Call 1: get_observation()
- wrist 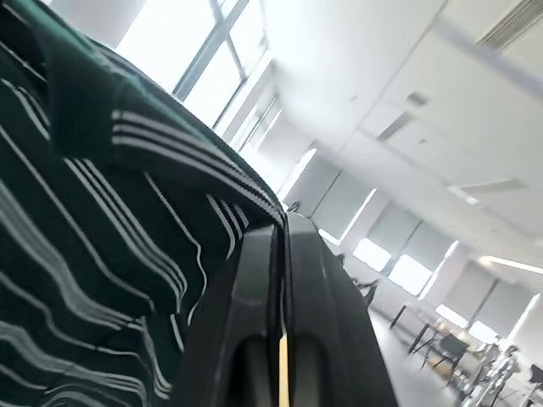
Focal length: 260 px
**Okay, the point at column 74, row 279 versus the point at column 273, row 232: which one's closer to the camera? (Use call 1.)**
the point at column 273, row 232

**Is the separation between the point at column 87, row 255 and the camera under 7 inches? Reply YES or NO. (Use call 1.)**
YES

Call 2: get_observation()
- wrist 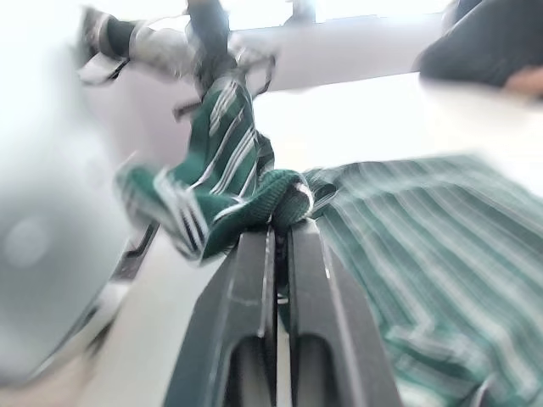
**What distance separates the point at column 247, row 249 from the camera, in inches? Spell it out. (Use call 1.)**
three inches

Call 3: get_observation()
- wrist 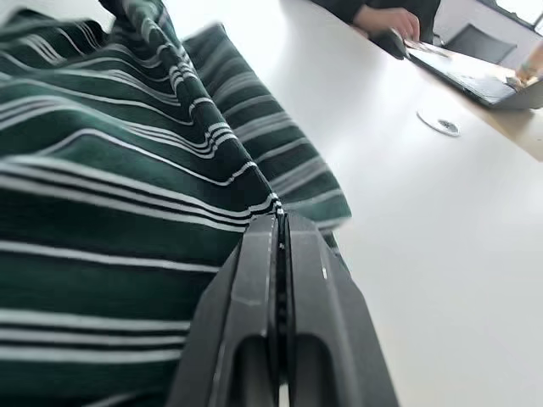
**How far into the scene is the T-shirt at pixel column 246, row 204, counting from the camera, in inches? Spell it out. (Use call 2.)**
three inches

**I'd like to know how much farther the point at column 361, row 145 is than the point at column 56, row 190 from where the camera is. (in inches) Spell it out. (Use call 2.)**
eleven inches

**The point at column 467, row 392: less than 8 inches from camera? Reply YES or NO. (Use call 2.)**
YES

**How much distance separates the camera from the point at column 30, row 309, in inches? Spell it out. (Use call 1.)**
six inches

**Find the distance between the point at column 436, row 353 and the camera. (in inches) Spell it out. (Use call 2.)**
six inches

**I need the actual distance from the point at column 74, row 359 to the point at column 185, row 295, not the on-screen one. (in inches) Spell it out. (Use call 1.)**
four inches

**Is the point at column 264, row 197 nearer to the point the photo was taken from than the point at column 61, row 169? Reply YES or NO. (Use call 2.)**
YES

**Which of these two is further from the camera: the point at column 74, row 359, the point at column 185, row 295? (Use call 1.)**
the point at column 74, row 359

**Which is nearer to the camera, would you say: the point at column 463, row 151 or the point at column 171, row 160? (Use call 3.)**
the point at column 171, row 160

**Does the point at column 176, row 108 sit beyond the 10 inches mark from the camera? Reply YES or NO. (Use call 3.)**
NO

